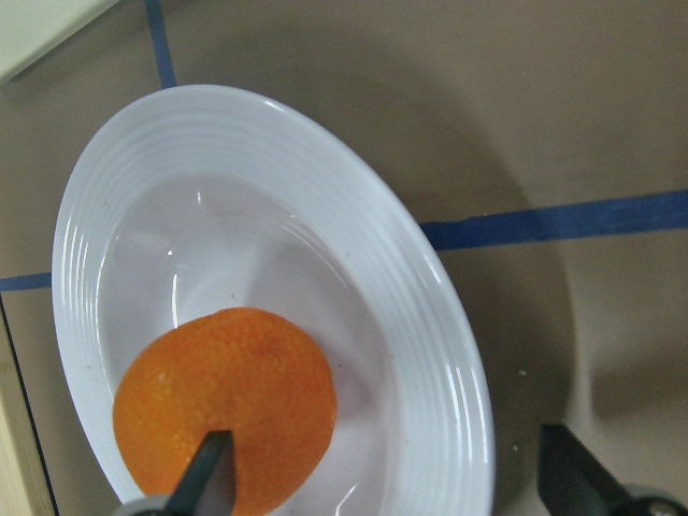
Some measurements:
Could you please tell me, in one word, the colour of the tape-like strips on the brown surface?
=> Blue
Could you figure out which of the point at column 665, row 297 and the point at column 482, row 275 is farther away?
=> point at column 482, row 275
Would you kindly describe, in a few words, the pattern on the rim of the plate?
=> Fine concentric ridges
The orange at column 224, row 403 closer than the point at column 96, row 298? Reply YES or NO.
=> YES.
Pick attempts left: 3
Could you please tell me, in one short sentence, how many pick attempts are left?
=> There are 3 pick attempts left.
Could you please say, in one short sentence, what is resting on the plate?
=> An orange is resting on the plate.
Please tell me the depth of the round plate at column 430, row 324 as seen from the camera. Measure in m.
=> 0.136
